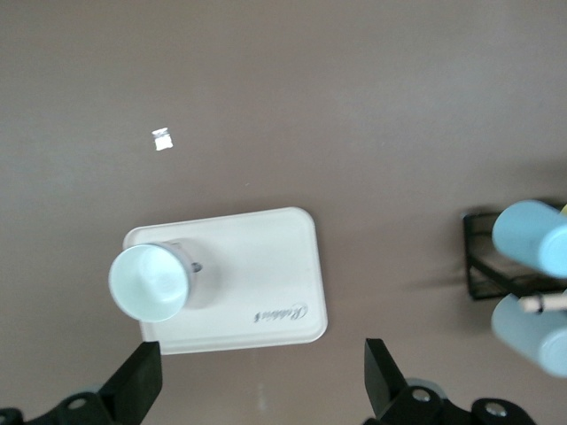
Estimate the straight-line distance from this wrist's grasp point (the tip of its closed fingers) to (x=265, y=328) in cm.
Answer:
41.3

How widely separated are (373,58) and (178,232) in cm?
38.9

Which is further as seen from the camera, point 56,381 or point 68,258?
point 56,381

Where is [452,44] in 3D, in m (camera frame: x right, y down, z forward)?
(0.228, -0.236, 0.467)

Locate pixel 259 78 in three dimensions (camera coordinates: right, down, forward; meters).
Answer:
(-0.039, -0.200, 0.497)

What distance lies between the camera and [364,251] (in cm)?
52.7

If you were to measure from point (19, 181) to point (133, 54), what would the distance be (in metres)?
0.283

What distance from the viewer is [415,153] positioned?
495mm

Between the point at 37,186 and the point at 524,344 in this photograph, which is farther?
the point at 37,186

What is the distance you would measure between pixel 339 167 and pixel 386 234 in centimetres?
12.3

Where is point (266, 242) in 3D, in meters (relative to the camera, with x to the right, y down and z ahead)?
(-0.031, 0.040, 0.535)

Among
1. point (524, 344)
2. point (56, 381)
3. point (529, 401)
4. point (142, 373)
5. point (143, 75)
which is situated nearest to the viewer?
point (142, 373)

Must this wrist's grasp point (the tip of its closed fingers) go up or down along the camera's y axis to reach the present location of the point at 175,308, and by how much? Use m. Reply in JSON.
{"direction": "down", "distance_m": 0.077}

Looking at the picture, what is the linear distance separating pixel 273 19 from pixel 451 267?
449 millimetres

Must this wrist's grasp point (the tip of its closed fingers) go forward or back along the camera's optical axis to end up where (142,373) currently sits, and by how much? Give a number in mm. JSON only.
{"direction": "back", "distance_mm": 35}

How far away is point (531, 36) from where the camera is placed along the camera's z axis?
1.499ft

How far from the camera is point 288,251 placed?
1.753 feet

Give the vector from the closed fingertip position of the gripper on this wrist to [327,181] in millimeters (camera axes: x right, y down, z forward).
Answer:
(72, -114, 349)

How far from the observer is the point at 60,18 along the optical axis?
507 millimetres

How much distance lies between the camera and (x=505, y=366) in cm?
53.7

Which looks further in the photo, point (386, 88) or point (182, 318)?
point (182, 318)

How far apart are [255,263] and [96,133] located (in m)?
0.321

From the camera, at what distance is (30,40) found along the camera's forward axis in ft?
1.695

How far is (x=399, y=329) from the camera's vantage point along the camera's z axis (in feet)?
1.779

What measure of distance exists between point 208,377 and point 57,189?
402 millimetres

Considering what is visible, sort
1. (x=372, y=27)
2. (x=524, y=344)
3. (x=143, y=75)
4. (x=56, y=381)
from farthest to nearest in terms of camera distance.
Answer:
(x=56, y=381), (x=143, y=75), (x=372, y=27), (x=524, y=344)

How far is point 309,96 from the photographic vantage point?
1.623ft
